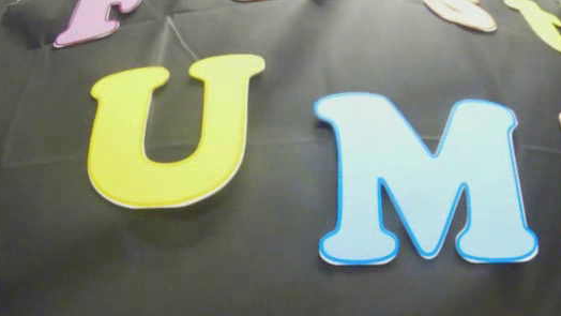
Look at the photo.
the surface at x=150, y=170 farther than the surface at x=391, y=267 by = 10.7 centimeters
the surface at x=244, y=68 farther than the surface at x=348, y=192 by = 13.9 centimeters
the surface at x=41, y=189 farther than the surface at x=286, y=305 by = 10.8 centimeters
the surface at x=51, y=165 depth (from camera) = 59.1 centimeters
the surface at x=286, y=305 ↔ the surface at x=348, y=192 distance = 21.8 centimeters
